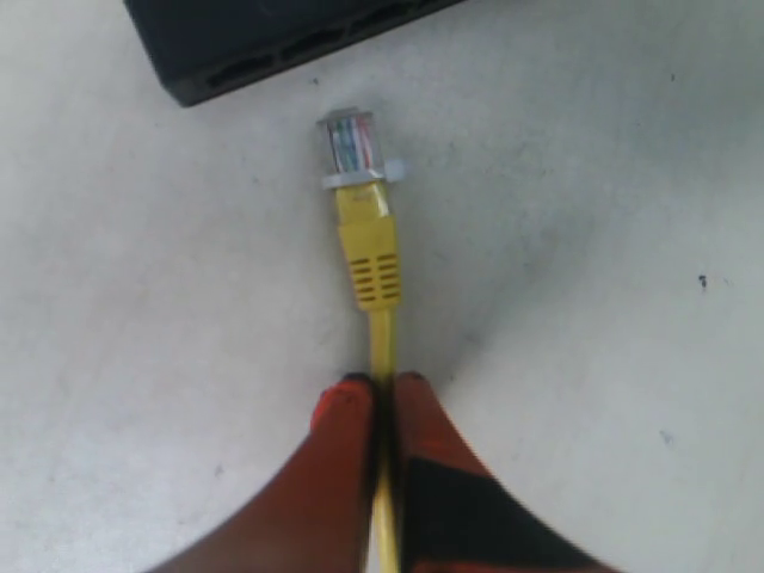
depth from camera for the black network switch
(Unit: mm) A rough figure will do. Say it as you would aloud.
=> ninety-eight millimetres
